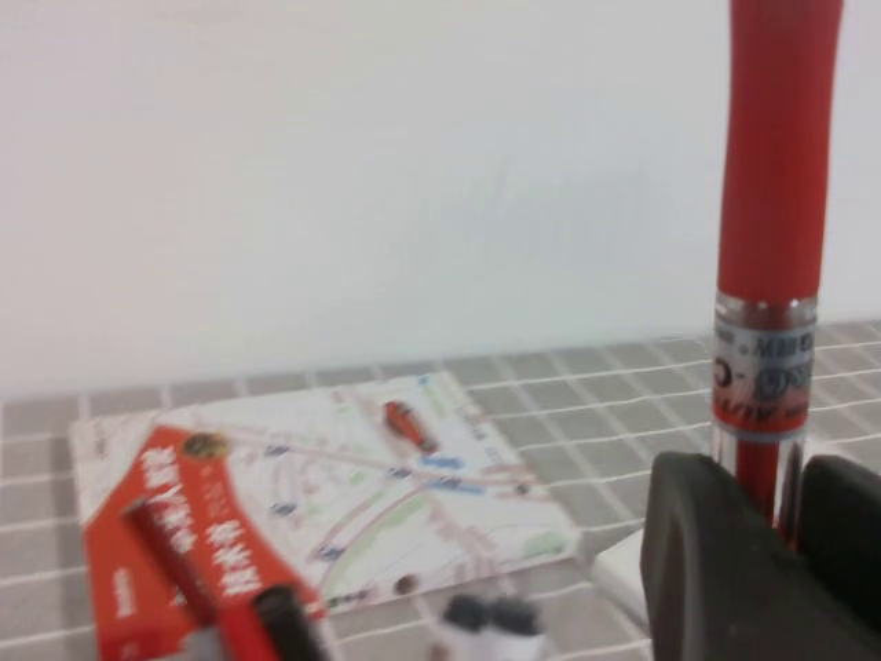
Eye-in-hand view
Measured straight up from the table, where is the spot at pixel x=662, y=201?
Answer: 12.3 centimeters
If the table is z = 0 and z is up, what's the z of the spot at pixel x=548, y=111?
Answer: 18.5 centimeters
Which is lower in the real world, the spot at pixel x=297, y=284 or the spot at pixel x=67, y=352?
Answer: The spot at pixel x=67, y=352
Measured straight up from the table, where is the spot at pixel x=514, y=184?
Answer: 13.4 centimeters
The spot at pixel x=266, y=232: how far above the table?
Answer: 9.8 centimeters
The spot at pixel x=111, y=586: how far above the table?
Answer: 0.0 centimeters
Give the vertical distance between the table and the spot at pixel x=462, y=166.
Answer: 14.6 centimeters
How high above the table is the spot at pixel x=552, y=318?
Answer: 2.5 centimeters
